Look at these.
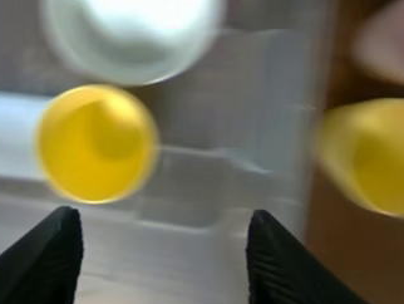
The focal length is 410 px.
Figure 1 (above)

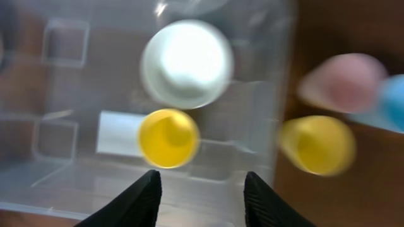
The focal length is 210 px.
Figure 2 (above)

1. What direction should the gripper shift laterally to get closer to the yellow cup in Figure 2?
Right
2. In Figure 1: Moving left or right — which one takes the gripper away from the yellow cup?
Left
